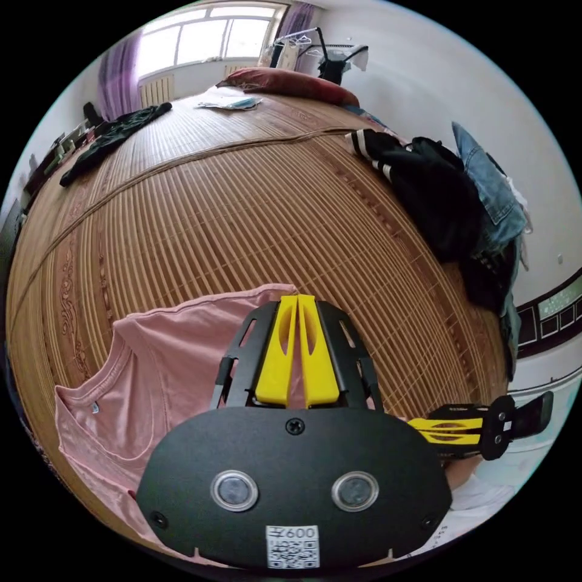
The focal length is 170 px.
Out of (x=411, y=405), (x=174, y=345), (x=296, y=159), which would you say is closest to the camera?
(x=174, y=345)

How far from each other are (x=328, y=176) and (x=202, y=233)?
1.206 ft

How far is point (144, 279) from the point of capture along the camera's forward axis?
217 millimetres

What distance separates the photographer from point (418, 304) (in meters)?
0.345

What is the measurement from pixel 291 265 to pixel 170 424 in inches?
12.78

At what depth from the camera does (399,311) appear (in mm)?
325

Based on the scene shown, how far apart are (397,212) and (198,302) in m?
0.528

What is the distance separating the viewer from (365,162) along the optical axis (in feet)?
1.412

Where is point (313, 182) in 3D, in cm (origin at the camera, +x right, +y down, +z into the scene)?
(4.7, -29.2, 37.7)

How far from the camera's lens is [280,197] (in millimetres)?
334

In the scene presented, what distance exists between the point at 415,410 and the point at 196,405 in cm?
42.9

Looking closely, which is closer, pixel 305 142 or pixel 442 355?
pixel 442 355

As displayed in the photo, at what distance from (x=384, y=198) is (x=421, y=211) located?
0.117m

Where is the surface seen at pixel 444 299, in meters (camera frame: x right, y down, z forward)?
(0.414, 0.007, 0.363)

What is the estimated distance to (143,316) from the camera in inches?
7.54

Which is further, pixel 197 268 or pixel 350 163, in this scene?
pixel 350 163

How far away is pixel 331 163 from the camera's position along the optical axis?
1.409 feet

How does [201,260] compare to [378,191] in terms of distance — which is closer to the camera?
[201,260]

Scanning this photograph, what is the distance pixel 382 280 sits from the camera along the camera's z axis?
0.336 meters

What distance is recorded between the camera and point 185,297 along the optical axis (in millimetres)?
230

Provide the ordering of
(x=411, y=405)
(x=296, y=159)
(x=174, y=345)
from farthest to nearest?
(x=296, y=159) > (x=411, y=405) > (x=174, y=345)

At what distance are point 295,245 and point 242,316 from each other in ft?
0.520

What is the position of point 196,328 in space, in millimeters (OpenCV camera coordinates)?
(-139, 45, 216)
